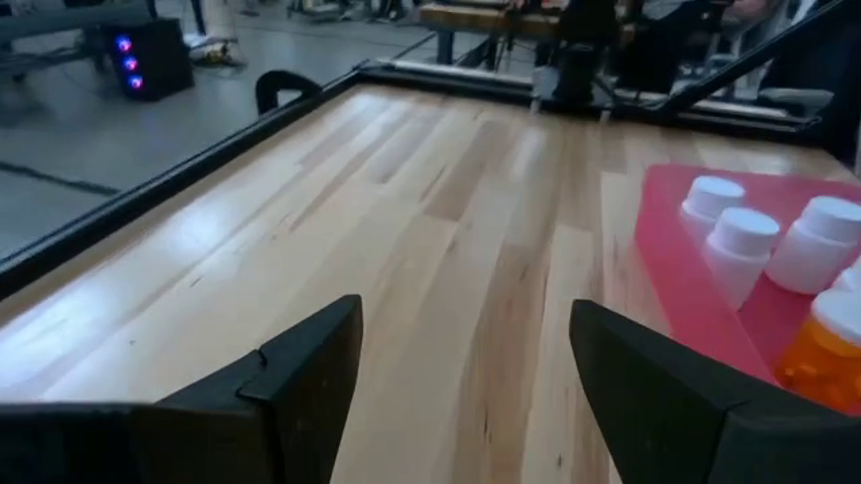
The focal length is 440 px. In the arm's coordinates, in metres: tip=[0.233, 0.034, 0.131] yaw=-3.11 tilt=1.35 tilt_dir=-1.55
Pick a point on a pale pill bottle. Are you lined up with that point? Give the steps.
Pale pill bottle: pixel (821, 241)
Going straight down, the gripper lands: below the picture
Gap right in the picture ≈ 0.285 m
Gap up in the picture ≈ 0.191 m
Picture right, in the arm's axes = (cos(yaw), sin(yaw)) = (cos(-3.11), sin(-3.11)) = (-1.000, -0.032)
Picture up, in the arm's axes = (-sin(yaw), cos(yaw)) = (0.032, -1.000)
Move = gap right × picture right + gap up × picture up = 0.285 × (-1.000, -0.032) + 0.191 × (0.032, -1.000) = (-0.279, -0.200) m
Goal = tip + move = (0.233, 0.034) + (-0.279, -0.200) = (-0.046, -0.166) m
Distance to move = √((-0.279)² + (-0.200)²) = 0.343 m
Lined up (within 0.02 m)? 0.343 ≥ 0.02, so no
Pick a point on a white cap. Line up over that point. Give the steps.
White cap: pixel (745, 233)
Going straight down, the gripper lands: below the picture
Gap right in the picture ≈ 0.205 m
Gap up in the picture ≈ 0.169 m
Picture right, in the arm's axes = (cos(yaw), sin(yaw)) = (cos(-3.11), sin(-3.11)) = (-1.000, -0.032)
Picture up, in the arm's axes = (-sin(yaw), cos(yaw)) = (0.032, -1.000)
Move = gap right × picture right + gap up × picture up = 0.205 × (-1.000, -0.032) + 0.169 × (0.032, -1.000) = (-0.200, -0.176) m
Goal = tip + move = (0.233, 0.034) + (-0.200, -0.176) = (0.033, -0.142) m
Distance to move = √((-0.200)² + (-0.176)²) = 0.266 m
Already lined up (within 0.02 m)? 0.266 ≥ 0.02, so no
